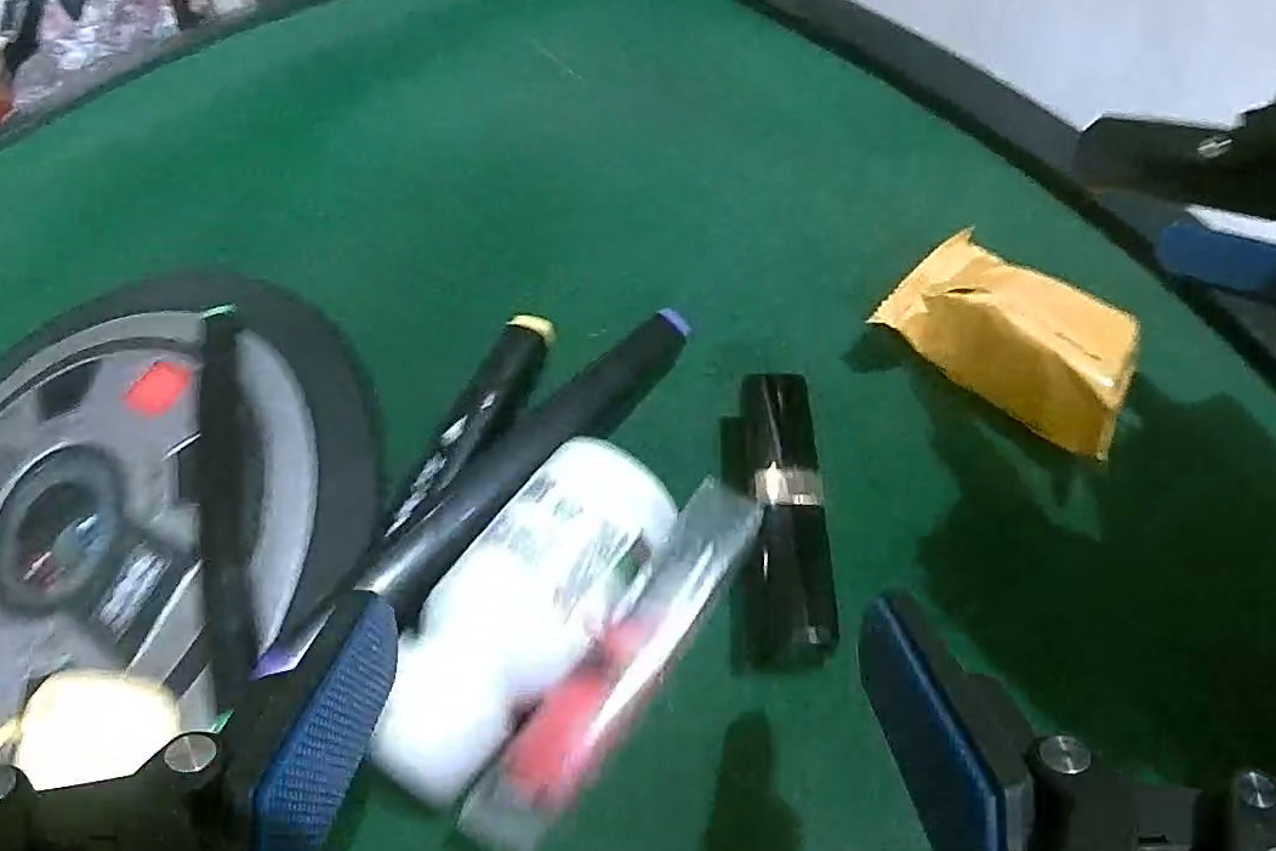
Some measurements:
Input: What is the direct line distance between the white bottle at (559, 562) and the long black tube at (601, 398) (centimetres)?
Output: 6 cm.
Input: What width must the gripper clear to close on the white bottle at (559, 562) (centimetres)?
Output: 3 cm.
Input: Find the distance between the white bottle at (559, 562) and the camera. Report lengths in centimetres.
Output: 15 cm.
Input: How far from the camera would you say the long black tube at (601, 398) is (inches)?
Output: 8 in.
